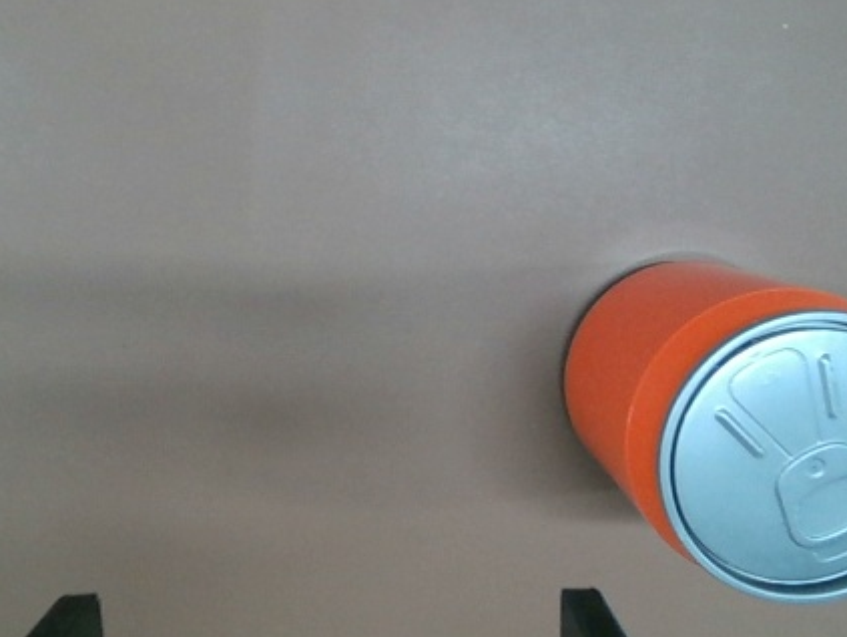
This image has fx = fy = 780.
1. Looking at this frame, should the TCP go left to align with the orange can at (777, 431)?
no
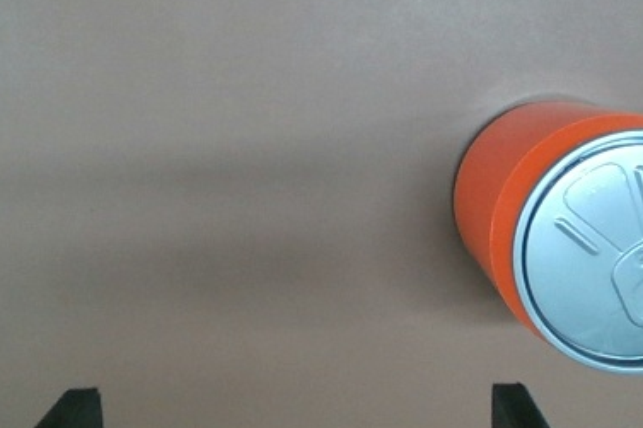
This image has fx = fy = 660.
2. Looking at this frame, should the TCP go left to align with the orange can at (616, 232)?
no
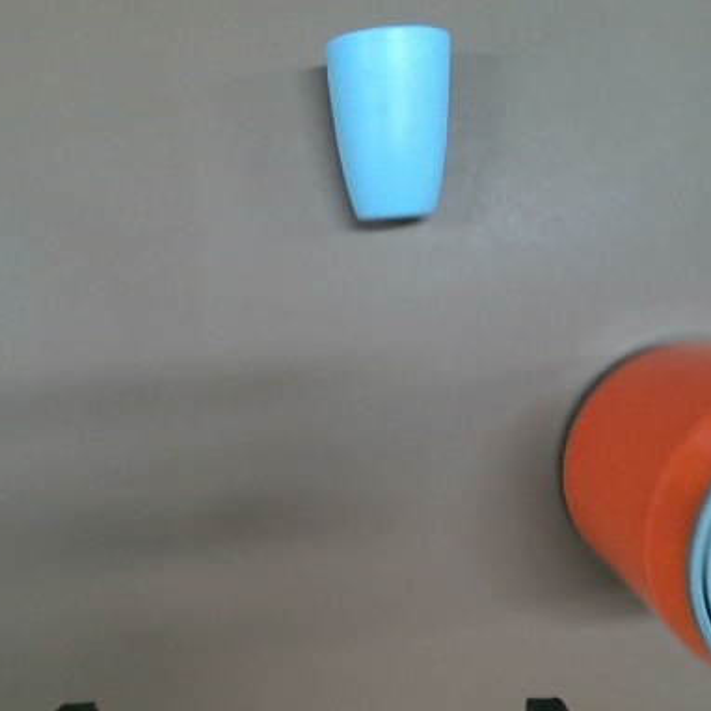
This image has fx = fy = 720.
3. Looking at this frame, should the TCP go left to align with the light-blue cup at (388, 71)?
no
